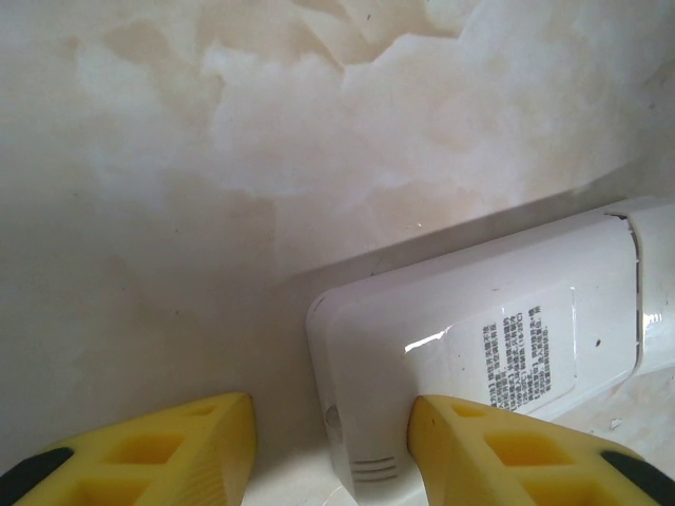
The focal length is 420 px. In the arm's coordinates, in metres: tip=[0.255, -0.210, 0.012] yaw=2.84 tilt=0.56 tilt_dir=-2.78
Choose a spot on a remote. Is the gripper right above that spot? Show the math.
Remote: pixel (475, 328)
Going straight down, the gripper lands at: (334, 407)
Error right in the image ≈ 0.030 m
Error up in the image ≈ 0.018 m
Image right, in the arm's axes = (cos(yaw), sin(yaw)) = (cos(2.84), sin(2.84)) = (-0.955, 0.297)
Image up, in the arm's axes = (-sin(yaw), cos(yaw)) = (-0.297, -0.955)
Move = error right × image right + error up × image up = 0.030 × (-0.955, 0.297) + 0.018 × (-0.297, -0.955) = (-0.034, -0.008) m
Goal = tip + move = (0.255, -0.210) + (-0.034, -0.008) = (0.221, -0.218) m
Length of the move = √((-0.034)² + (-0.008)²) = 0.035 m
Lined up (within 0.02 m)? 0.035 ≥ 0.02, so no
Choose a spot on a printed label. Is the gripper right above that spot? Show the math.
Printed label: pixel (517, 359)
Going straight down, the gripper lands at: (334, 407)
Error right in the image ≈ 0.045 m
Error up in the image ≈ 0.008 m
Image right, in the arm's axes = (cos(yaw), sin(yaw)) = (cos(2.84), sin(2.84)) = (-0.955, 0.297)
Image up, in the arm's axes = (-sin(yaw), cos(yaw)) = (-0.297, -0.955)
Move = error right × image right + error up × image up = 0.045 × (-0.955, 0.297) + 0.008 × (-0.297, -0.955) = (-0.045, 0.006) m
Goal = tip + move = (0.255, -0.210) + (-0.045, 0.006) = (0.210, -0.204) m
Length of the move = √((-0.045)² + 0.006²) = 0.045 m
Lined up (within 0.02 m)? 0.045 ≥ 0.02, so no
